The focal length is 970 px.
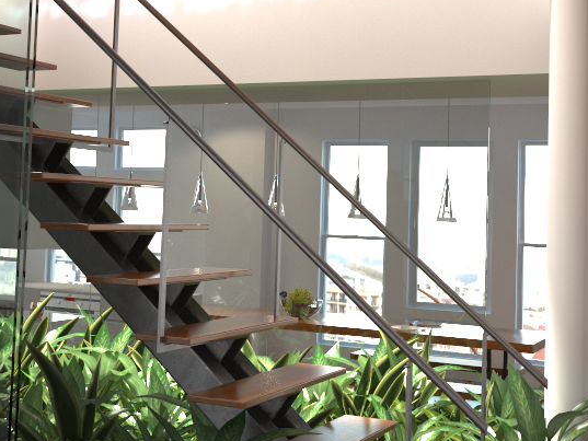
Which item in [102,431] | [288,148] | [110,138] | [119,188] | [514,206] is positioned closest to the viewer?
[102,431]

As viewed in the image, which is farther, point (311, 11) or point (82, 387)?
point (311, 11)

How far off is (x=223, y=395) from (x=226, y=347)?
332mm

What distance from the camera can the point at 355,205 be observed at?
3561 millimetres

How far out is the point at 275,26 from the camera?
5.17m

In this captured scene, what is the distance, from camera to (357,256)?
16.8 feet

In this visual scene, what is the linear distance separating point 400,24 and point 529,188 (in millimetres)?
4919

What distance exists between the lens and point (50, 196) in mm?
3517

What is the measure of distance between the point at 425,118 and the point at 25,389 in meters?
2.38

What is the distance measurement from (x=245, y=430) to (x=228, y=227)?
2.39 metres

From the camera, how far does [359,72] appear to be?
496cm

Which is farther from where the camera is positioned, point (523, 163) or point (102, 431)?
point (523, 163)

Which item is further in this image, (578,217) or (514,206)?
(514,206)

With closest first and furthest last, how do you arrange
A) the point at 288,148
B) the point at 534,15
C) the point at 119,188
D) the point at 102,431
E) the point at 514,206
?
the point at 102,431
the point at 534,15
the point at 288,148
the point at 119,188
the point at 514,206

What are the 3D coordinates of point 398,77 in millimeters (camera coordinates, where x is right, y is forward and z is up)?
(525, 4872, 724)

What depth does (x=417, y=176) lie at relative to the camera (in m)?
4.98

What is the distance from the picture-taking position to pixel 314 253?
2.77 metres

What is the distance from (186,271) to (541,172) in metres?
6.53

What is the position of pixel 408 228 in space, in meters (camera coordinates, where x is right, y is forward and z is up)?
(0.59, 5.00, -0.04)

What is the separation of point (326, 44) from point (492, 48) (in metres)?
0.88

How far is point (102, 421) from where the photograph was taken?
3797 millimetres

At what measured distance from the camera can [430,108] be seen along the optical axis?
16.2 feet

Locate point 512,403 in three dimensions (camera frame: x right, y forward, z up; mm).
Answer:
(807, 3661, -671)
